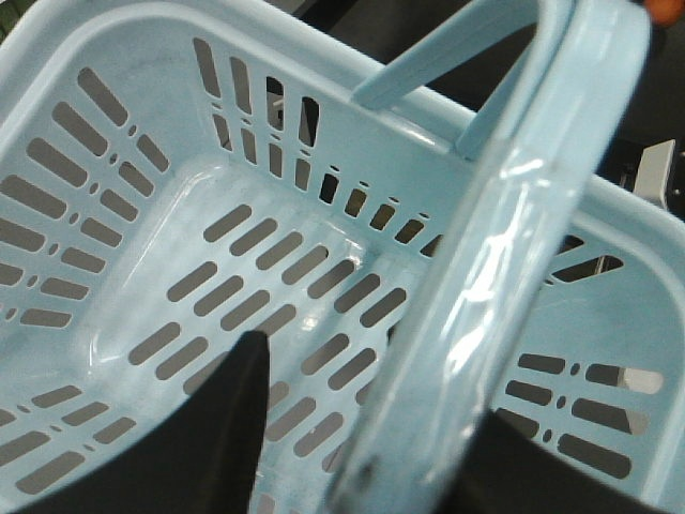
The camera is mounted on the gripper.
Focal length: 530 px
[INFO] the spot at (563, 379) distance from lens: 256 mm
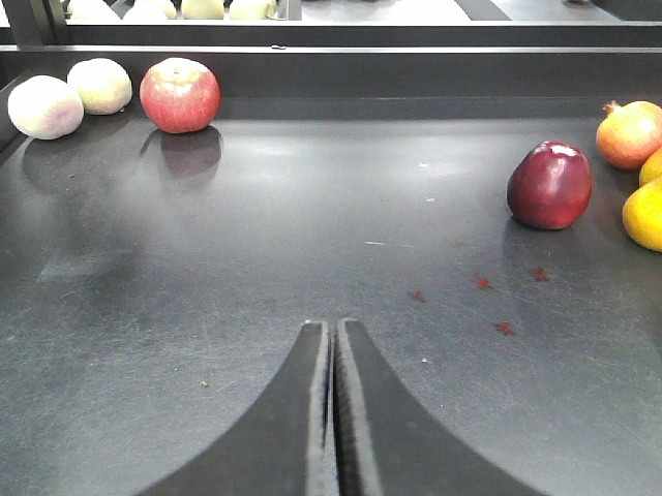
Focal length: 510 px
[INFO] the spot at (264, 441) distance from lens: 70 mm
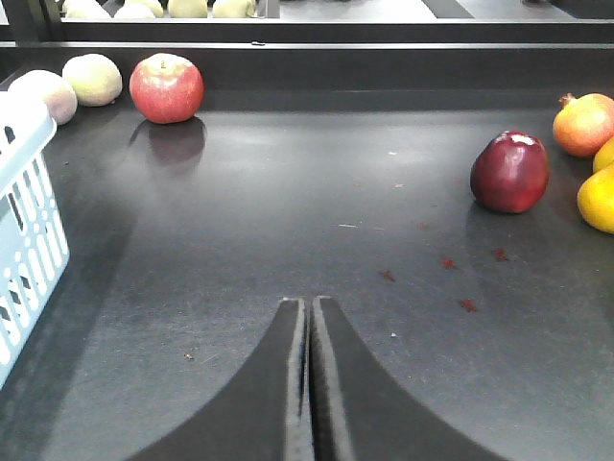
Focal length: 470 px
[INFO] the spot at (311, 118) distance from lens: 729 mm
